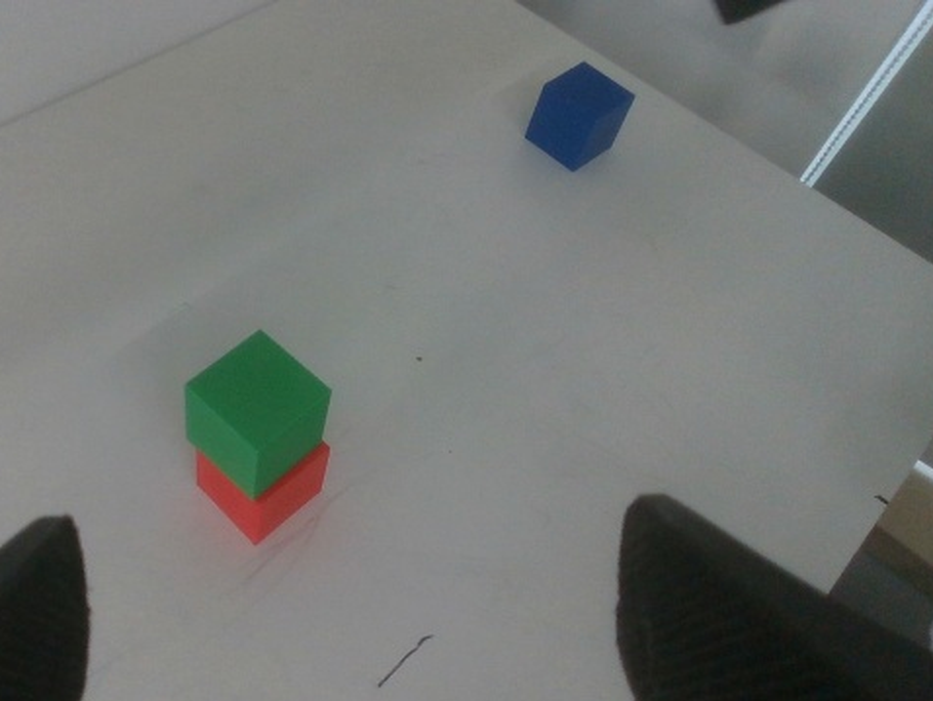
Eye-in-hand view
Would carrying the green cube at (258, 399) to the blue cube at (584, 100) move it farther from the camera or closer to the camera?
farther
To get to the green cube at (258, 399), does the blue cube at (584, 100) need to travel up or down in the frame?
down
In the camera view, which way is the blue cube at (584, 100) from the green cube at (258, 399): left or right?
right
